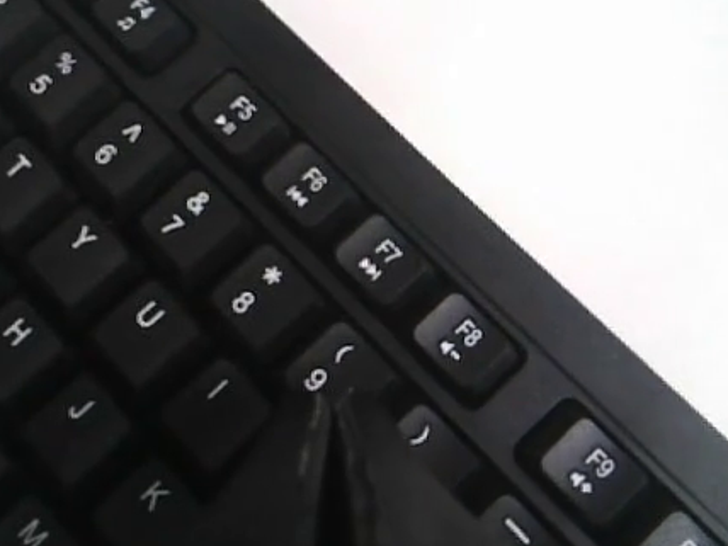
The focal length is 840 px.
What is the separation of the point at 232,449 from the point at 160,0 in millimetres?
84

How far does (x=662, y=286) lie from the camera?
0.165m

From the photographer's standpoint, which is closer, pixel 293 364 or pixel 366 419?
pixel 366 419

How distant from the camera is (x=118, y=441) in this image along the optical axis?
0.455 feet

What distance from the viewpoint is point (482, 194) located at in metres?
0.169

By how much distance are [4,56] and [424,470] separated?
0.376 ft

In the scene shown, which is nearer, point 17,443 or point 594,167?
point 17,443

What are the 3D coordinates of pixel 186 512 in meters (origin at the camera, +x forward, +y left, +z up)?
(0.136, 0.029, -0.039)

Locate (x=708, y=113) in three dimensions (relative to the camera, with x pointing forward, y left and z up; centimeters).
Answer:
(17.3, -6.9, 3.2)

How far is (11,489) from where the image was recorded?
13.7 cm

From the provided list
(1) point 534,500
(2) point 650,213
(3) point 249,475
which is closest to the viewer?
(3) point 249,475

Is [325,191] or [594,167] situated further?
[594,167]

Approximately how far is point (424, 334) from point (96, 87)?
0.246ft

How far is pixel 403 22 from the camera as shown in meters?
0.177

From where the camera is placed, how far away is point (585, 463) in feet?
0.447

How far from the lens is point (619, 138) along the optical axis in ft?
0.565

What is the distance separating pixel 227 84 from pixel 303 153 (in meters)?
0.020

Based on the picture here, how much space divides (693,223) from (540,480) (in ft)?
0.211

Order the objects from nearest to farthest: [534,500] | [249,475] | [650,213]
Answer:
[249,475]
[534,500]
[650,213]

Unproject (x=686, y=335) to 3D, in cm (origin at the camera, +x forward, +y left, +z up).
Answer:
(16.3, -6.1, -1.2)

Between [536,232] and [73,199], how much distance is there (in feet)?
0.290

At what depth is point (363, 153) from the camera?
5.90 inches

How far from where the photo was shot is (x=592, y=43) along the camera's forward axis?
0.580 ft
